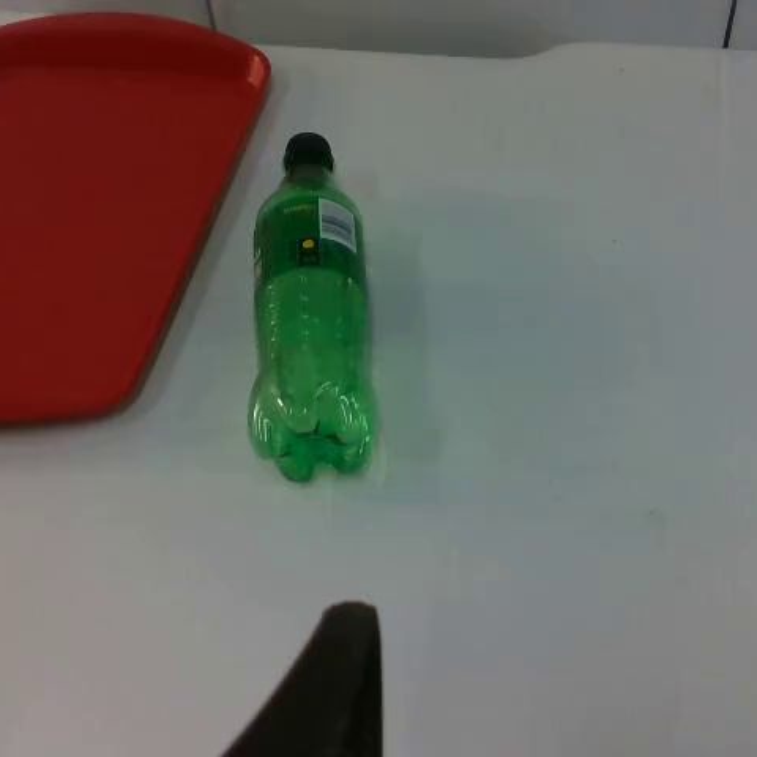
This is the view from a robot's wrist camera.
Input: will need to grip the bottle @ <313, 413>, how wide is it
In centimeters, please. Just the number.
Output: 5.8
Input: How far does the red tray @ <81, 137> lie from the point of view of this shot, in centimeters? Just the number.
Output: 67.1
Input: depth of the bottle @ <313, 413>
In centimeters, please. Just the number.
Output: 46.4
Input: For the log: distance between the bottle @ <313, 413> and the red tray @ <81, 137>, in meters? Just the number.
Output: 0.335
